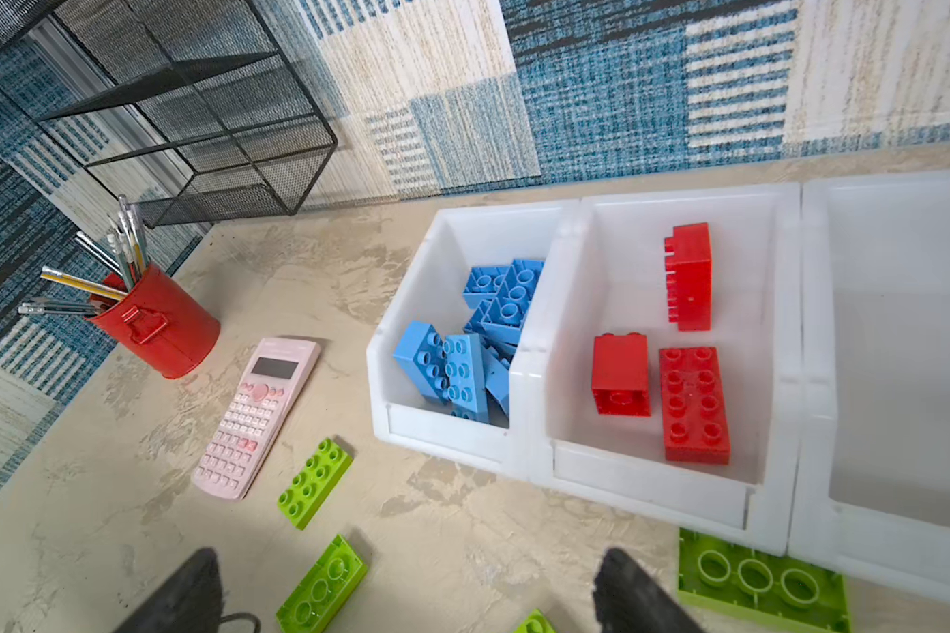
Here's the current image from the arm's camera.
Thinking about their actual sizes, which is smaller, the green brick at (774, 591) or the pink calculator? Answer: The green brick
Horizontally in the image, is the red lego at (697, 440) on the left or the right of the pink calculator? Answer: Right
If the robot picked up the red lego at (697, 440), would it need to carry it left or right to reach the green lego at (319, 597)? Answer: Left
To reach where the green lego at (319, 597) sits, must the green brick at (774, 591) move closer to the camera or farther from the camera? Answer: Farther
Which way across the photo must the green brick at (774, 591) be dragged so that it reaches the green lego at (319, 597)? Answer right or left. Answer: Left
In the photo, compared with the green lego at (319, 597), is the red lego at (697, 440) down or up? Answer: Up
The pink calculator is fixed in place. Closer to the camera or farther from it: which way does the green lego at (319, 597) have to go to reach it? Answer: Farther
